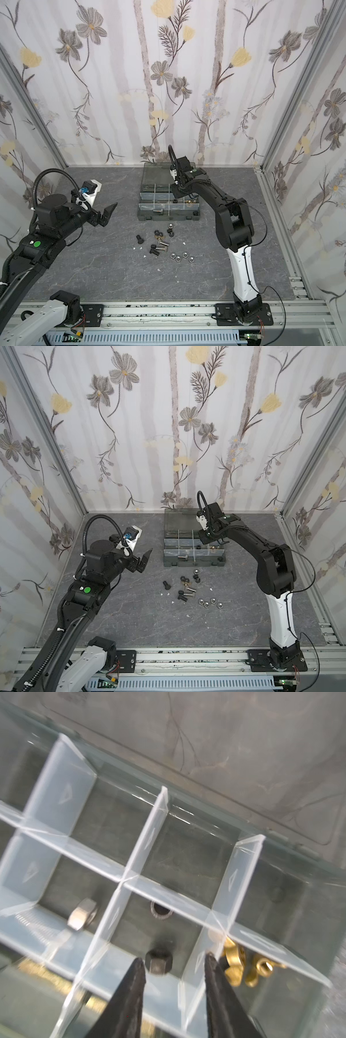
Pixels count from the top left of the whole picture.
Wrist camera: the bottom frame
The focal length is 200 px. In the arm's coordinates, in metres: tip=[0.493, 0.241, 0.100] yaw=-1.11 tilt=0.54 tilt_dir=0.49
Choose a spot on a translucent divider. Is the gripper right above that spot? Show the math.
Translucent divider: at (236, 877)
Spot straight below the gripper: (176, 929)
Error right in the image ≈ 0.042 m
Error up in the image ≈ 0.044 m
Image right, in the arm's axes = (cos(yaw), sin(yaw)) = (cos(-1.11), sin(-1.11)) = (0.445, -0.896)
Image up, in the arm's axes = (-sin(yaw), cos(yaw)) = (0.896, 0.445)
Move = error right · image right + error up · image up = 0.042 · (0.445, -0.896) + 0.044 · (0.896, 0.445) = (0.058, -0.018) m
New position = tip + move = (0.493, 0.241) + (0.058, -0.018) = (0.551, 0.223) m
Length of the move = √(0.058² + (-0.018)²) = 0.061 m
Lined up (within 0.02 m)? 0.061 ≥ 0.02, so no
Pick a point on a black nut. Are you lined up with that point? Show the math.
Black nut: at (158, 961)
Spot straight below the gripper: (176, 929)
Error right in the image ≈ -0.014 m
Error up in the image ≈ -0.020 m
Image right, in the arm's axes = (cos(yaw), sin(yaw)) = (cos(-1.11), sin(-1.11)) = (0.445, -0.896)
Image up, in the arm's axes = (-sin(yaw), cos(yaw)) = (0.896, 0.445)
Move = error right · image right + error up · image up = -0.014 · (0.445, -0.896) + (-0.020) · (0.896, 0.445) = (-0.024, 0.004) m
New position = tip + move = (0.493, 0.241) + (-0.024, 0.004) = (0.469, 0.245) m
Length of the move = √((-0.024)² + 0.004²) = 0.024 m
Lined up (within 0.02 m)? 0.024 ≥ 0.02, so no
